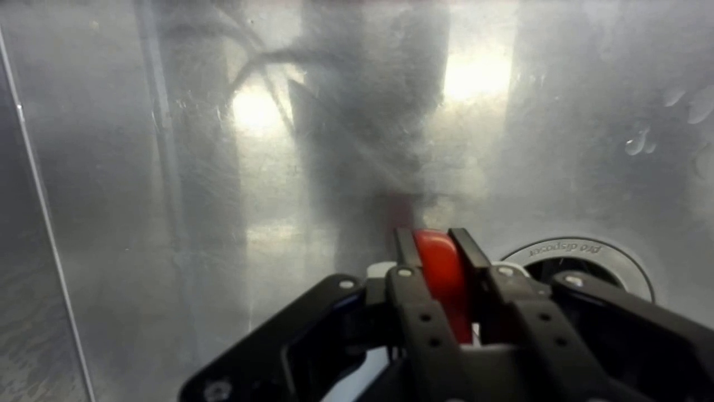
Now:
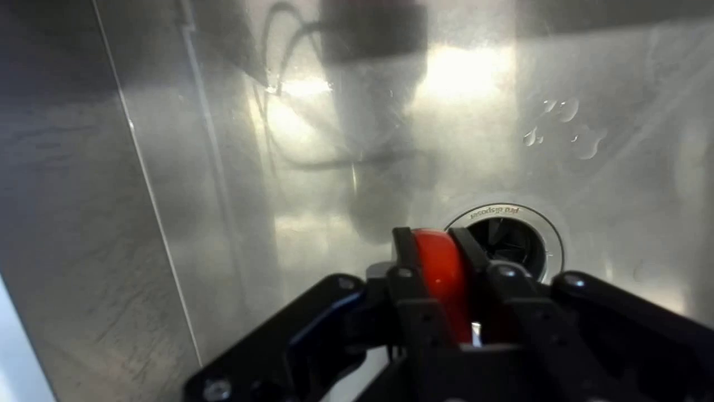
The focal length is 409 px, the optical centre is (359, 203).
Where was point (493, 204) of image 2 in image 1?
[565, 238]
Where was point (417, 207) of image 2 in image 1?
hidden
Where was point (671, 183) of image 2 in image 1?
out of view
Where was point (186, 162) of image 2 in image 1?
[97, 132]
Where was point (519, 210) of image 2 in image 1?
[600, 249]
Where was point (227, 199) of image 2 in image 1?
[161, 197]
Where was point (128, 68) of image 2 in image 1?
out of view
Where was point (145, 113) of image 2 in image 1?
[31, 43]
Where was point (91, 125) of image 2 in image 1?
out of view
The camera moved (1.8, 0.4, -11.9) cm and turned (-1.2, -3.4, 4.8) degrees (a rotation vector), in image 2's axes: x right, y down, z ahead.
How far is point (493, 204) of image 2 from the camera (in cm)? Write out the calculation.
In image 1: (565, 238)
Lens distortion: small
Without the rotation = (565, 238) rotated by (1.2, 3.4, -4.8) degrees = (598, 211)
Disparity in x = 598 - 493 = 105 px
Pixels from centre = 598 - 359 = 239 px
Depth = (focal length * move right - pixels from centre * move ahead) / disparity = (409 * 1.8 - 239 * (-11.9)) / 105 = (736.2 - (-2844.1)) / 105 = 3580.3 / 105 = 34.1 cm
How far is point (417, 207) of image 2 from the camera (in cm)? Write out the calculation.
In image 1: hidden, so can't triangulate
Estimated depth: about 34.5 cm
